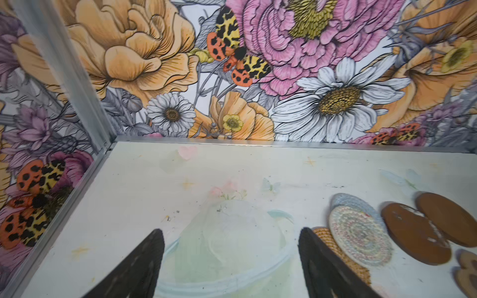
Forward gap along the gripper's axis between gripper tips and the stitched coaster at (360, 236) in centimeters?
14.5 cm
How far do the arm's fingertips sit from the brown disc at (415, 234) in centimeters?
44.6 cm
Must the jaws be moved left so they line up with the stitched coaster at (360, 236)?
No
